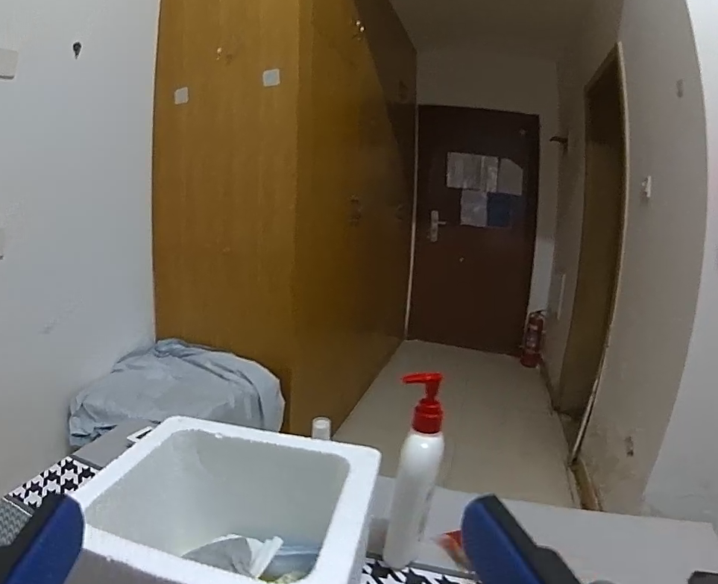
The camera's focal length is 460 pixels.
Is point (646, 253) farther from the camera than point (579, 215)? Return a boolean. false
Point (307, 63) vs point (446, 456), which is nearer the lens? point (307, 63)
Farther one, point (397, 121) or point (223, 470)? point (397, 121)
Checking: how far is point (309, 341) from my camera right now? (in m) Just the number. 1.66
